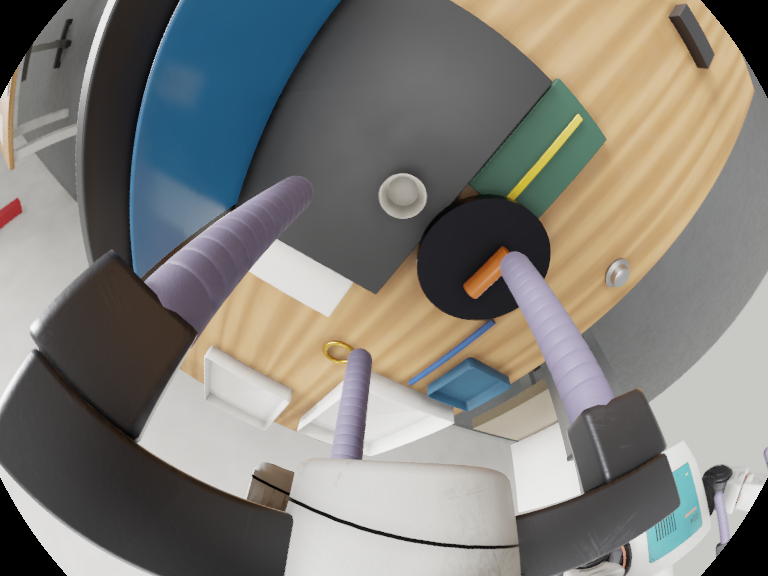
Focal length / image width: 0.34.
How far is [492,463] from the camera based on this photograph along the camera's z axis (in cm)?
206.0

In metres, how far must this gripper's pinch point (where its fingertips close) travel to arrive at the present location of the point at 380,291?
0.240

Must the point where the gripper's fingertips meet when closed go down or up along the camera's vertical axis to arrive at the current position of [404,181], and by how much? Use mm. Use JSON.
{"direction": "up", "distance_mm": 107}

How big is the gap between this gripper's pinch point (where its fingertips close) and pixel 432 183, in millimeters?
172

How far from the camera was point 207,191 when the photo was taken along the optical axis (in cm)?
19.0

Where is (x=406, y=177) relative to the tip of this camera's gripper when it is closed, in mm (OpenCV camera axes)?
(19, -110, 114)

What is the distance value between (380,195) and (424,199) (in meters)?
0.044

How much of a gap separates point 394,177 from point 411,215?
44 mm

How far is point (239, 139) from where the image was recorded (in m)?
0.189

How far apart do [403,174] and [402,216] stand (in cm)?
4.5

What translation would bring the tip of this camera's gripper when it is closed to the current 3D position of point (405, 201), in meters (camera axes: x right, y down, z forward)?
(0.019, -0.089, 0.131)

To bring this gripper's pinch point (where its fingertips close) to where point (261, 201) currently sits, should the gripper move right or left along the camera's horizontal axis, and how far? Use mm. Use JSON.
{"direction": "left", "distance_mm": 43}

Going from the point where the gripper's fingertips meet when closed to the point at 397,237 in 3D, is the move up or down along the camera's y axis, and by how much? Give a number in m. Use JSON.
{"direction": "up", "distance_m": 0.055}

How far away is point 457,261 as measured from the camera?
29.9 cm

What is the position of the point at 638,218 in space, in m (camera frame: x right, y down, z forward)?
(0.393, -0.107, 0.249)

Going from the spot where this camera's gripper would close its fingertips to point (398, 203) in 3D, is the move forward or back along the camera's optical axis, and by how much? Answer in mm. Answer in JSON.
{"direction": "forward", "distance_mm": 133}

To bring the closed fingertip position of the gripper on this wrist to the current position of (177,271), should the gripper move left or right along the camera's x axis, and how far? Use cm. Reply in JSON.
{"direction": "left", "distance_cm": 4.5}

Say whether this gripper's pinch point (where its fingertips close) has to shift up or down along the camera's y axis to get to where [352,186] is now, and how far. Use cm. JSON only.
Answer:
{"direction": "up", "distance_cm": 10.8}

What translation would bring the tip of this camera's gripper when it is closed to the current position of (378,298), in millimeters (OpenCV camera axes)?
(-13, 22, 247)

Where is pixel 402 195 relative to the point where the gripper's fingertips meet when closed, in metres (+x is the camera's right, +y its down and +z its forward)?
(0.016, -0.094, 0.127)
